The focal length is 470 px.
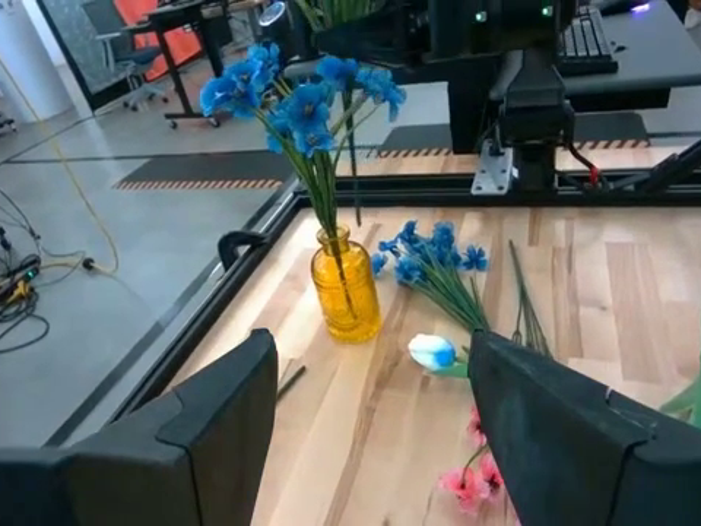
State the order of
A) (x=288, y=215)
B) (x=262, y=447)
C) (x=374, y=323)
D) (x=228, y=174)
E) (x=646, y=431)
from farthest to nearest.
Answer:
(x=228, y=174), (x=288, y=215), (x=374, y=323), (x=262, y=447), (x=646, y=431)

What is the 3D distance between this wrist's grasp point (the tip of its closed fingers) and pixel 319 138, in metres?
0.315

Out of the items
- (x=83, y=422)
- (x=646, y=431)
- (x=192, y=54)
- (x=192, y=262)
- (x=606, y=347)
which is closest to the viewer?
(x=646, y=431)

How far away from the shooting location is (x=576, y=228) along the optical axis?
0.616 meters

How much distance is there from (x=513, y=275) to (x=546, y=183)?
179 mm

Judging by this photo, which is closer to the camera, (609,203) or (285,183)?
(609,203)

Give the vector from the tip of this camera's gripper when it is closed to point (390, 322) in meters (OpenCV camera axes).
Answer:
(0.039, 0.047, 0.431)

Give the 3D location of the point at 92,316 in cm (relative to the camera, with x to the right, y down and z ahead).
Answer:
(-121.9, 25.2, 217.6)

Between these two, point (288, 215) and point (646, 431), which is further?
point (288, 215)

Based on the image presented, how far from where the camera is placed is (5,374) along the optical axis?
76.87 inches

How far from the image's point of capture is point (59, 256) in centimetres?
273.4

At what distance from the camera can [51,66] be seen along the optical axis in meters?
5.010

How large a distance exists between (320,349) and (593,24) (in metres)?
0.988

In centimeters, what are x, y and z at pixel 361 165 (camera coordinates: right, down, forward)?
(1.9, -18.0, 88.0)

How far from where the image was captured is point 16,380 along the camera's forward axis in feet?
6.245

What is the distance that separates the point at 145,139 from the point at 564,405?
473.6 cm

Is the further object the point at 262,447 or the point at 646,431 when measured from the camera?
the point at 262,447

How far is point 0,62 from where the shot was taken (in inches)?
180.80

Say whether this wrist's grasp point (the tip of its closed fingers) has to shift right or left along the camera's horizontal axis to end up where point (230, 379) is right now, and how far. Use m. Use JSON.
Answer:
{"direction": "left", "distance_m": 0.026}

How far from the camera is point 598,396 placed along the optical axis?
0.074 m

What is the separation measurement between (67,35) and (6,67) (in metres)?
0.715

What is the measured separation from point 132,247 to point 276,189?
911 mm

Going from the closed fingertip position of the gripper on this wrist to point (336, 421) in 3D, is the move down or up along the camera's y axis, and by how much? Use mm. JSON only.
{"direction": "down", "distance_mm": 130}

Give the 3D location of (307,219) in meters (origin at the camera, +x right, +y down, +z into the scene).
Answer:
(-0.071, -0.070, 0.768)

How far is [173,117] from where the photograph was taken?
14.413 ft

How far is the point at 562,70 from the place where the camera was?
2.893 ft

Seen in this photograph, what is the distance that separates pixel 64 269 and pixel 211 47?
8.387 feet
